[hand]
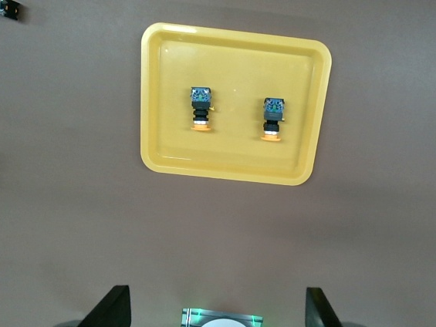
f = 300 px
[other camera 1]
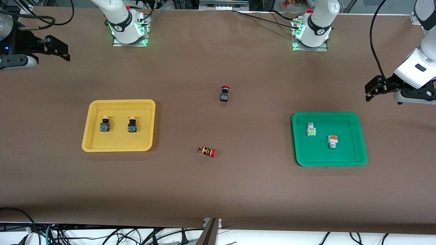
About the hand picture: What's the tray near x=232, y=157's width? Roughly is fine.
33 cm
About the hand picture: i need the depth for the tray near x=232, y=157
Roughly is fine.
60 cm
